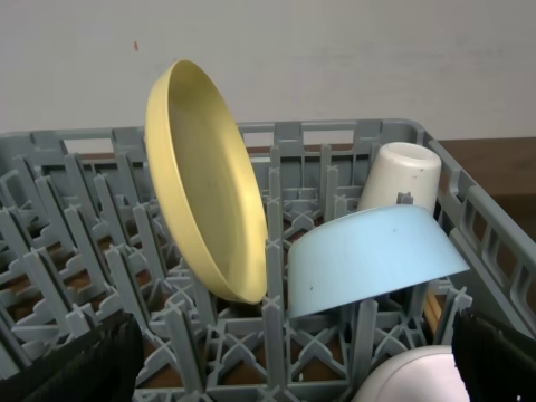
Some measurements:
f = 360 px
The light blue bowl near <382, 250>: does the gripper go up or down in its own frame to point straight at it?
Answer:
It's down.
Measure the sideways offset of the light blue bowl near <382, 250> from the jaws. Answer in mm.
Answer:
Looks like 48 millimetres right.
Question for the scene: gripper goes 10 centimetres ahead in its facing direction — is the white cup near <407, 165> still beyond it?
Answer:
Yes.
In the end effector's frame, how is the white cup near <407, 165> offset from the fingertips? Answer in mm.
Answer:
Move the gripper 97 millimetres right, 37 millimetres down and 222 millimetres forward.
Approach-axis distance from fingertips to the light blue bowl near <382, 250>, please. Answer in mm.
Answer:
90 millimetres ahead.
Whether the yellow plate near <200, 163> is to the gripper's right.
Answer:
No.
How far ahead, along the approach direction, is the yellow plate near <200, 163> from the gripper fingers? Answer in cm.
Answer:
20.7 centimetres along the approach axis.
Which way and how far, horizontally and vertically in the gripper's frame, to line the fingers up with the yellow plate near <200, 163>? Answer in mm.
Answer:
Shift 75 millimetres left and 30 millimetres down.
